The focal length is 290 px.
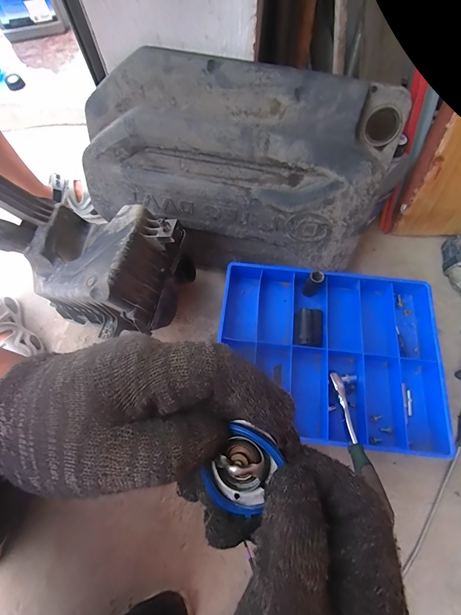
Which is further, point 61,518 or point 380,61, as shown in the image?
point 380,61

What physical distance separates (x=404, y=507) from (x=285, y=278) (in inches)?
19.23

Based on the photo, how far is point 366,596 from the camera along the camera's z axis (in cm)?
11.9

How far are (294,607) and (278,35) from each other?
2.773 feet

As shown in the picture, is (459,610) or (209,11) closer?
(209,11)

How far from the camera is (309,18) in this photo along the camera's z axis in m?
0.537

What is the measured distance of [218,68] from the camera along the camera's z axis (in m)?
0.475

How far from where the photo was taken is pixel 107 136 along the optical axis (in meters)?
0.532

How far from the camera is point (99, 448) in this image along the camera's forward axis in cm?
12.6

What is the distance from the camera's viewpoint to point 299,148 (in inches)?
19.39

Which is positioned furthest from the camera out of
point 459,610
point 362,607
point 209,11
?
point 459,610

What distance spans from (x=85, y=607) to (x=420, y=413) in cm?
68.4

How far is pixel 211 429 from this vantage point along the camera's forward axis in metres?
0.146

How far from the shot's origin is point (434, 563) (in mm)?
504

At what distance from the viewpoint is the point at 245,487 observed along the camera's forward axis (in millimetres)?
155

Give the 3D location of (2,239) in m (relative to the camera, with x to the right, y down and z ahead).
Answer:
(-0.414, -0.124, 0.525)

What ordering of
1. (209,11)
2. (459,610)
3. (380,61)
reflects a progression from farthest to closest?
1. (380,61)
2. (459,610)
3. (209,11)

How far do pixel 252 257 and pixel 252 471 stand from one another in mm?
549

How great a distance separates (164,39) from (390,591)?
0.682 metres

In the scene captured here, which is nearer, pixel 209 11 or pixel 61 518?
pixel 209 11

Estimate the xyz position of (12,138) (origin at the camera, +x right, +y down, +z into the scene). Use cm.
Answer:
(-78.9, -61.0, 104.2)

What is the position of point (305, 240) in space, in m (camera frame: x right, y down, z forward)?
(0.154, -0.137, 0.592)

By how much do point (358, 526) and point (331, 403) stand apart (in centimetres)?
47.5
